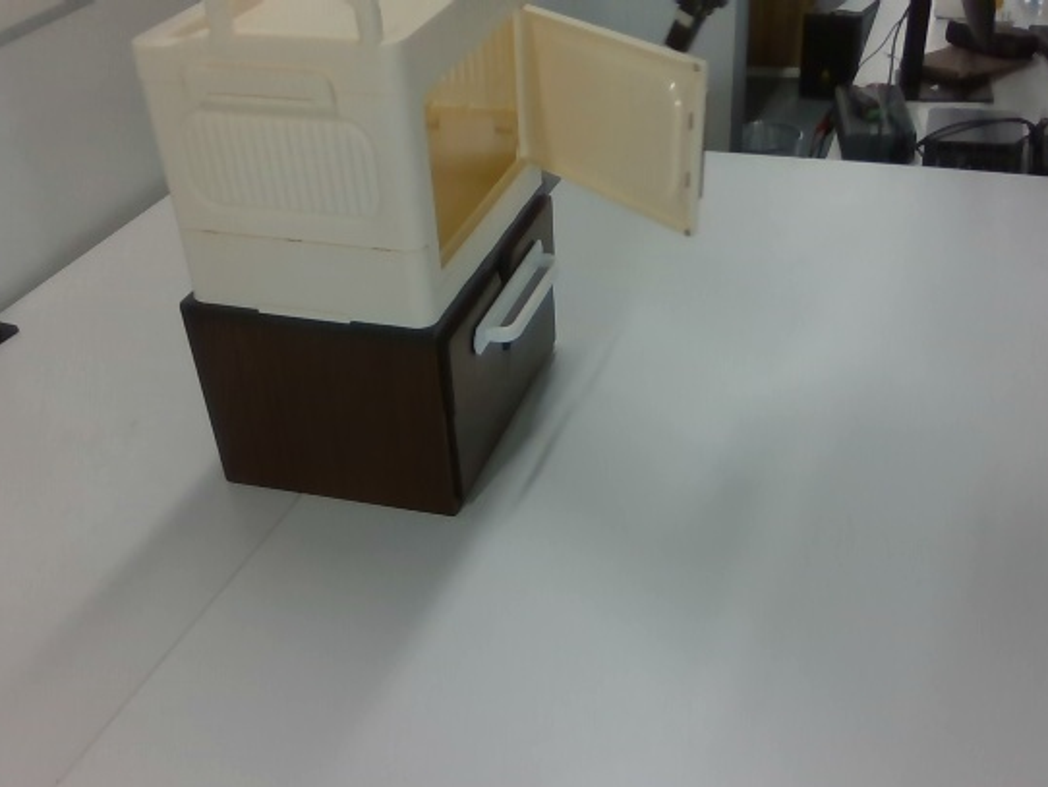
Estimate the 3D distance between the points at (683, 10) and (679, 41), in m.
0.027
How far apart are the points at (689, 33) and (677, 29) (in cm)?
1.2
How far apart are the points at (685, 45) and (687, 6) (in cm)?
4.6
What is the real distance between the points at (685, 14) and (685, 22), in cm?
0.7
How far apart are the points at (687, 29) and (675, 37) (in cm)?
1.3
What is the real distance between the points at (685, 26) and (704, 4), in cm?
2.6
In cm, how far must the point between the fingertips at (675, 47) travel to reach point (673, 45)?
0.7
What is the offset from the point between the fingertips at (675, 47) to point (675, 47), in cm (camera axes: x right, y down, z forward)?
-0.1, 0.2, -0.7
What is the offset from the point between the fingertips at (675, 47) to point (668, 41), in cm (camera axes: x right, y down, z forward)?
-0.8, -0.4, -0.5
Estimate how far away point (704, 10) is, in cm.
107.6
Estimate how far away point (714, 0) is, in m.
1.078
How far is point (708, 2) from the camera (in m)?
1.071
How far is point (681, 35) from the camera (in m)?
1.089
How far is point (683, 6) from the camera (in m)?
1.062
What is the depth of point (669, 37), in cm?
109.7
